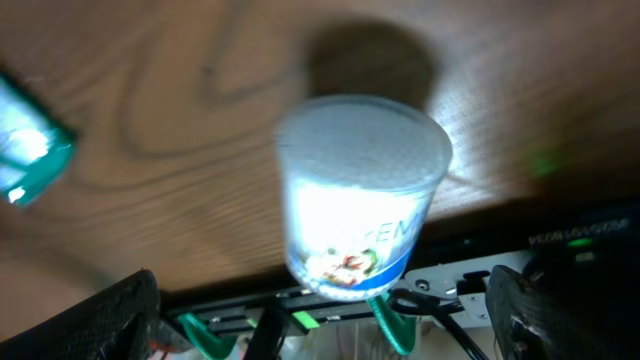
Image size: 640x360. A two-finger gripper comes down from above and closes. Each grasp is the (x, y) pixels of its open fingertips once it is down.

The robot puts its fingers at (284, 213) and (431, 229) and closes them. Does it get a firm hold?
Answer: Yes

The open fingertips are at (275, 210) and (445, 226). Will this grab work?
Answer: Yes

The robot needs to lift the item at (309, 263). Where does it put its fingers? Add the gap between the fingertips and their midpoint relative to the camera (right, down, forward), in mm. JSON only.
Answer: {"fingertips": [[272, 187], [441, 223]], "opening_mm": 88, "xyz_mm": [18, 14, 166]}

